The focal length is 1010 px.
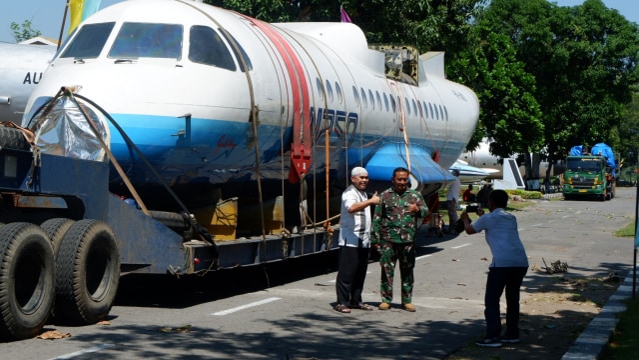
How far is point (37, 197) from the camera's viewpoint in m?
10.4

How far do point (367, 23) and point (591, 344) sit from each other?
24481 mm

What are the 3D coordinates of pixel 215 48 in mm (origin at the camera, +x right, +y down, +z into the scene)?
(-1369, -1723, 13227)

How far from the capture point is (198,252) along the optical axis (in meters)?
12.0

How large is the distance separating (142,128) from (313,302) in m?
3.34

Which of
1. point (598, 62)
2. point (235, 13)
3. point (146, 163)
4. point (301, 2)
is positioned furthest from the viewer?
point (598, 62)

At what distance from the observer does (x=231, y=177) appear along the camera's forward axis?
1378 cm

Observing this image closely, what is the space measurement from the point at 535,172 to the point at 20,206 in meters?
69.2

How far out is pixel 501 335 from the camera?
1084 cm

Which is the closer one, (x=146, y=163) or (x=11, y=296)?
(x=11, y=296)

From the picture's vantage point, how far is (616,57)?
225ft

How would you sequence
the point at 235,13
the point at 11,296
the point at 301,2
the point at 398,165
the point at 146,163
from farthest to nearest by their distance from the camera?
the point at 301,2
the point at 398,165
the point at 235,13
the point at 146,163
the point at 11,296

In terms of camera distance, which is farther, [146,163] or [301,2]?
[301,2]

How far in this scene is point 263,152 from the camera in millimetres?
14039

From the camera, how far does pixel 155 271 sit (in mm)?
11789

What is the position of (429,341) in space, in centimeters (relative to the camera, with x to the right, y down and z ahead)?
(116, 169, 1055)

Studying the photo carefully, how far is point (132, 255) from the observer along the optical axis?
38.6ft

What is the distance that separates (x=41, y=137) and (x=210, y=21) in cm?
294

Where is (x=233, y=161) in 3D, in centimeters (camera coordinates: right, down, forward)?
(-116, -25, 1351)

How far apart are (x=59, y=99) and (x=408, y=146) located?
10.2 meters

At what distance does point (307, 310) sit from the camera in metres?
12.6

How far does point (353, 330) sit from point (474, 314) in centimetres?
220

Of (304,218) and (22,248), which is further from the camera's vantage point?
(304,218)
